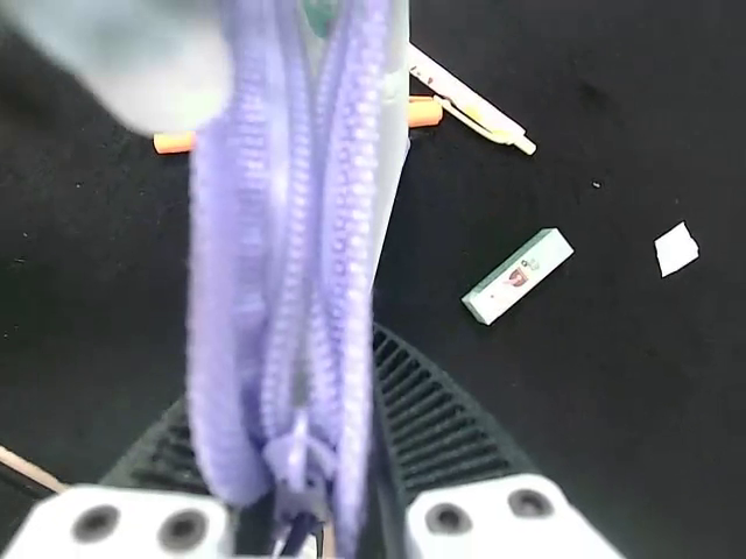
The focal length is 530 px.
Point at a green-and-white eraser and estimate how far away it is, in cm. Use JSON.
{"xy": [519, 276], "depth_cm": 27.7}
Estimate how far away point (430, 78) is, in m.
0.274
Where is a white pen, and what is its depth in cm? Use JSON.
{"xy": [469, 105], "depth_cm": 27.5}
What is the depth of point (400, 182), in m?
0.280
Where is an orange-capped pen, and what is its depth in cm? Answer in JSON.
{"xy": [419, 113], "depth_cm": 27.5}
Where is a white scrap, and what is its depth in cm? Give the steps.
Pixel: (676, 247)
Edge pixels: (658, 260), (692, 238)
Apparent size = sqrt((692 - 658)^2 + (260 - 238)^2) = 40 px
True size: about 2.4 cm
Distance = focal length * true size / apparent size = 530 * 2.4 / 40 = 31.8 cm
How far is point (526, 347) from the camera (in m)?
0.288
